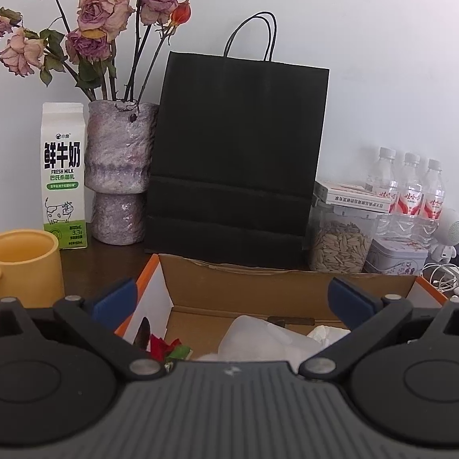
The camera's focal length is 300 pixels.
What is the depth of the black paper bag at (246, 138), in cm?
45.9
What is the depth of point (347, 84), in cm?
51.2
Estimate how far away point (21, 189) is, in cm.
57.4
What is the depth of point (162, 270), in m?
0.315
